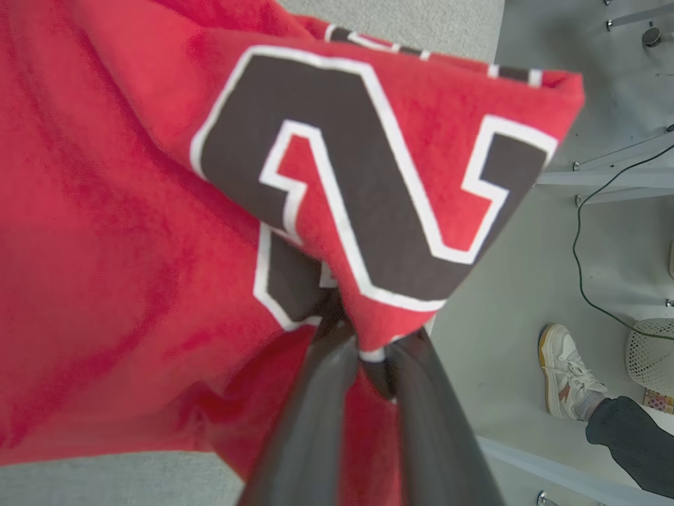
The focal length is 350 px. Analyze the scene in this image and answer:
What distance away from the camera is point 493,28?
22.1 cm

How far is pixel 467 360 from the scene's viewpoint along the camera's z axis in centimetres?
81.8

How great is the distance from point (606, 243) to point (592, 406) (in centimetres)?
54.1

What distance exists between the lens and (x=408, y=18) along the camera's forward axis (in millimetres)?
181

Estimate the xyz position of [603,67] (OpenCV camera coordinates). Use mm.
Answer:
(889, -622, 1069)

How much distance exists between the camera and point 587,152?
41.08 inches

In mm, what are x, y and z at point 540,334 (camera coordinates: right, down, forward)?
(608, 242, 991)

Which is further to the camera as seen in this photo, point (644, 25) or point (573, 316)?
point (644, 25)

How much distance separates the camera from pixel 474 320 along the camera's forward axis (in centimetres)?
82.8

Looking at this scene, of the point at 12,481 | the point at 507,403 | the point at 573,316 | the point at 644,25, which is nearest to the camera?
the point at 12,481

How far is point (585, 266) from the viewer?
1.074 meters

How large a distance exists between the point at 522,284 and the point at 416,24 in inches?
36.49

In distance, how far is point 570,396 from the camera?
39.56 inches

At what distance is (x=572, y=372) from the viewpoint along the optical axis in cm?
101.3

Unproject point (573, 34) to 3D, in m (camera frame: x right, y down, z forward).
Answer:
(0.727, -0.674, 0.992)

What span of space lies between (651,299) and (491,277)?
970 mm

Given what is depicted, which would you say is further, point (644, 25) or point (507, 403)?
point (644, 25)

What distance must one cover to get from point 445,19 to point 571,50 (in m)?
1.141

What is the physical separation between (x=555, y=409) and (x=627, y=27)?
1361 millimetres

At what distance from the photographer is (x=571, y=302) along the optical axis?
3.450 ft

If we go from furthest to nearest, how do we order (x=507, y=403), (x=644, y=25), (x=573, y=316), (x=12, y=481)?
(x=644, y=25) > (x=573, y=316) > (x=507, y=403) > (x=12, y=481)

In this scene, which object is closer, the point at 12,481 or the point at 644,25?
the point at 12,481

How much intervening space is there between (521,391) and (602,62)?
1099 millimetres
